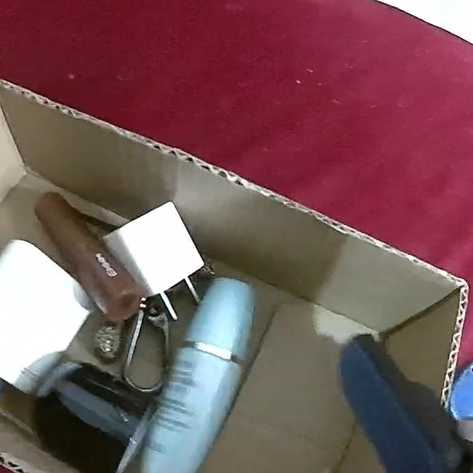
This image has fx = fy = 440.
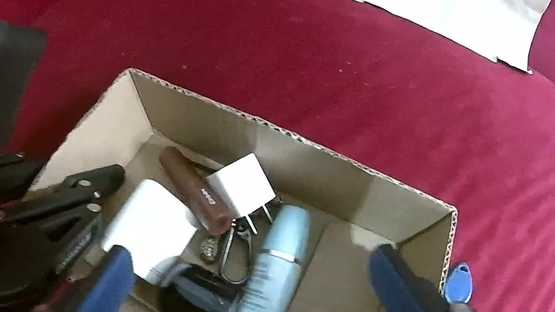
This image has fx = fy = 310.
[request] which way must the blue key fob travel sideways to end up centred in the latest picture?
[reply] left
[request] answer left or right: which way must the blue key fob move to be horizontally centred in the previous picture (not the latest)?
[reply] left
